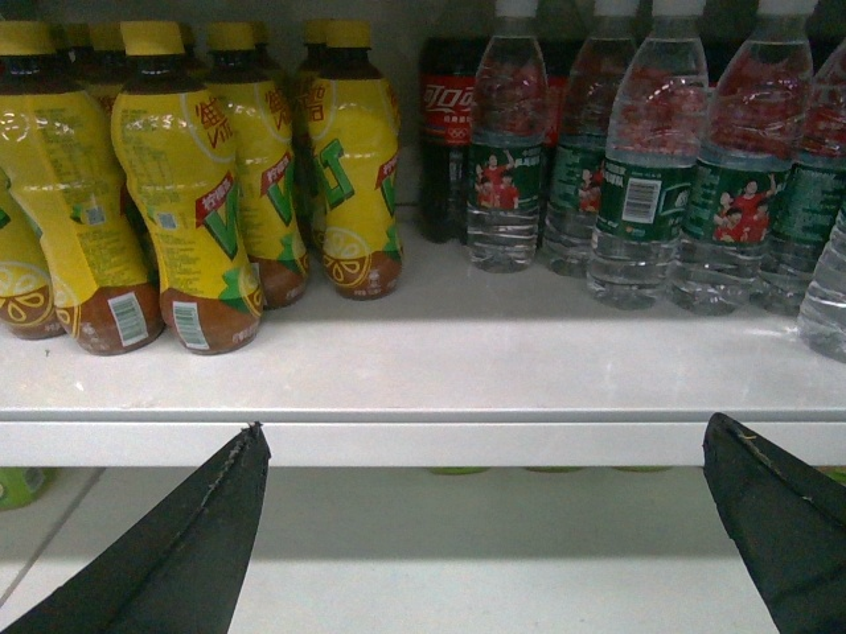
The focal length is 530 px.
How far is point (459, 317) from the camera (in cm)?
42.2
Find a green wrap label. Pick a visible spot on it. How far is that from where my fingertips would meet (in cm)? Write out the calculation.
Where the fingertips would meet: at (483, 450), depth: about 10.0 cm
Green wrap label: at (644, 198), depth: about 38.2 cm
Ahead = object depth - fingertip depth = 38.2 - 10.0 = 28.2 cm
Right of the fingertips: about 14.0 cm
Down from the fingertips: about -11.8 cm
Straight-line distance = sqrt(ahead^2 + right^2 + down^2) = sqrt(28.2^2 + 14.0^2 + (-11.8)^2) = 33.6 cm
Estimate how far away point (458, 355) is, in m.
0.375
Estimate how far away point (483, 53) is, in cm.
44.7
